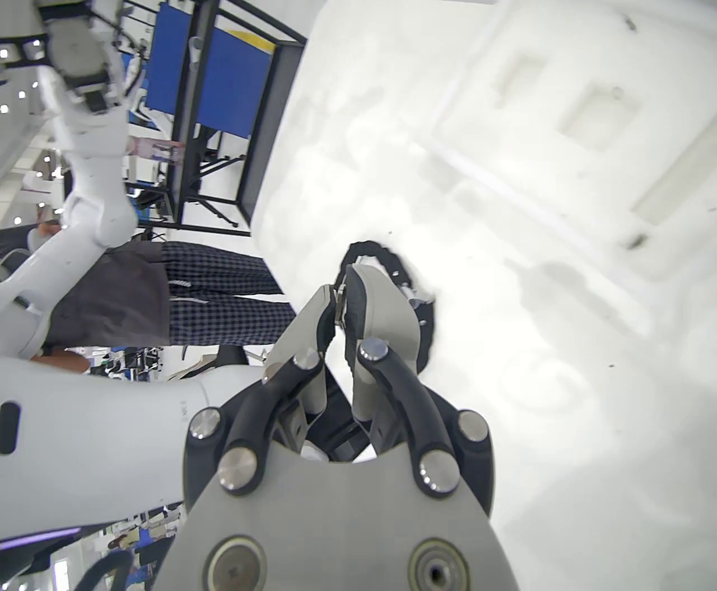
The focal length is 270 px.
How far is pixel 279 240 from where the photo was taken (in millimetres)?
696

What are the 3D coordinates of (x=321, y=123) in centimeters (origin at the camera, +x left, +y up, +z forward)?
(5.1, 35.0, 55.3)

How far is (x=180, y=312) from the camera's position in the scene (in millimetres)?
898

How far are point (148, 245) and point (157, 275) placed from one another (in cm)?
12.3

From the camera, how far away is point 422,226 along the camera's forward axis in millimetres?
376

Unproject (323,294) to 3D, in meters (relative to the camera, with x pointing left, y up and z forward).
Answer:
(0.011, -0.002, 0.122)

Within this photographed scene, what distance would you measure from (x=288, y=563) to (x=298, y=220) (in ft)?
2.06

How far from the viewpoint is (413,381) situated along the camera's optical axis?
78 mm

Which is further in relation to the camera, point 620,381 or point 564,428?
point 564,428

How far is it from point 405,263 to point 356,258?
9.2cm

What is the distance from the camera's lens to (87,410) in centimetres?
36.2

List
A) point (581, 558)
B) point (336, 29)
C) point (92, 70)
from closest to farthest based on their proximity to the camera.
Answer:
point (581, 558)
point (92, 70)
point (336, 29)

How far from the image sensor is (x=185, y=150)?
3.411 feet

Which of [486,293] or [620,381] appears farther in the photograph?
[486,293]

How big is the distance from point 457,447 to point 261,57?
227.5cm

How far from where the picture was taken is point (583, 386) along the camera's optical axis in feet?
0.81

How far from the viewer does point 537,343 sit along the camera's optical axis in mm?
277

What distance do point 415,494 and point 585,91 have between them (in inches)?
12.95

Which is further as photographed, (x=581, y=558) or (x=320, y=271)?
(x=320, y=271)

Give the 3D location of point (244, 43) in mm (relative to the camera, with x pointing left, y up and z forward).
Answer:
(616, 1516, 1545)

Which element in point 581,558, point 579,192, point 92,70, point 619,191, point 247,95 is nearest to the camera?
point 619,191

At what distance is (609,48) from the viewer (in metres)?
0.19

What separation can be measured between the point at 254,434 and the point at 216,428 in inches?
0.51
